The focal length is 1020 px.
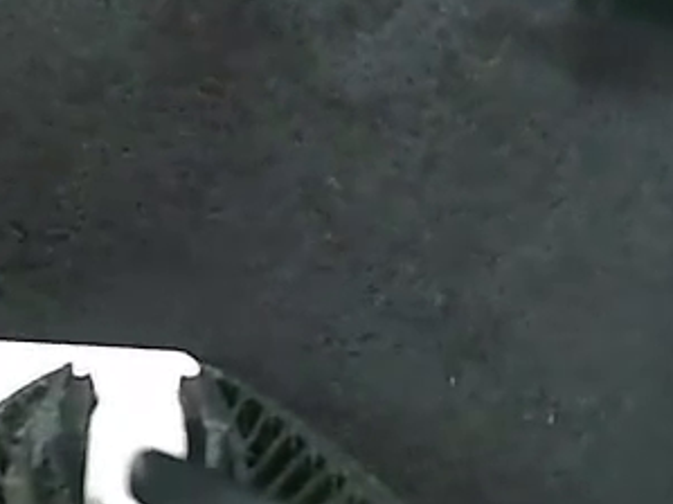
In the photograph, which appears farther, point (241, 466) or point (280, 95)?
point (280, 95)

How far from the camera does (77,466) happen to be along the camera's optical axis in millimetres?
116

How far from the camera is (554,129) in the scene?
0.149 meters

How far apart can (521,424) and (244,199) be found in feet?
0.164

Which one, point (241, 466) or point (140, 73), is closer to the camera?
point (241, 466)

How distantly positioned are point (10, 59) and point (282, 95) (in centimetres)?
3.9

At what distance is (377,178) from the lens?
5.74 inches

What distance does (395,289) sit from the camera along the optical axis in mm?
145

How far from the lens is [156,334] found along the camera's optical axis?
14.1 centimetres

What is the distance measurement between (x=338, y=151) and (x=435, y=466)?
0.152 feet

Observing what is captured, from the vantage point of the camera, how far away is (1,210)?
0.456ft

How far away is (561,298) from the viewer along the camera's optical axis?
14.8 centimetres

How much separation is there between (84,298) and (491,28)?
2.71 inches

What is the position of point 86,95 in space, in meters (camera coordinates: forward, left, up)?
(0.141, 0.035, 0.022)

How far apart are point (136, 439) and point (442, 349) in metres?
0.046

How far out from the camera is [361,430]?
144mm

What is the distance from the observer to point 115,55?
0.142 m

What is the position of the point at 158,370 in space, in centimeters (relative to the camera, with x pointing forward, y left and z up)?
(13.6, 2.4, -1.6)

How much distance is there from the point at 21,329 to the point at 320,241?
4.4cm

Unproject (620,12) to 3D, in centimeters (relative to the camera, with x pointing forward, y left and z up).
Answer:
(15.1, -3.9, 3.4)
